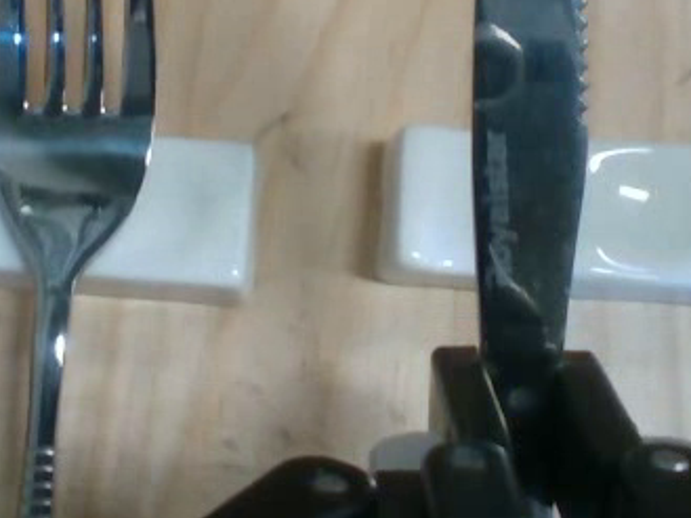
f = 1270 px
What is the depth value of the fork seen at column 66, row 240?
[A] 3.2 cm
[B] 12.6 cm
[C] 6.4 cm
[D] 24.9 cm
D
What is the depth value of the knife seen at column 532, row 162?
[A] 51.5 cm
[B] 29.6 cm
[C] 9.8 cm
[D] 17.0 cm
D
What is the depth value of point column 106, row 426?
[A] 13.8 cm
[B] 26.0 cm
B
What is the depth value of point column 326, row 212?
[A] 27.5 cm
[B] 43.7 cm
A
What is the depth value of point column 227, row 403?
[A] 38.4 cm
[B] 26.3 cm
B
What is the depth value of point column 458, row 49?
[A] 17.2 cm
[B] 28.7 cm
B
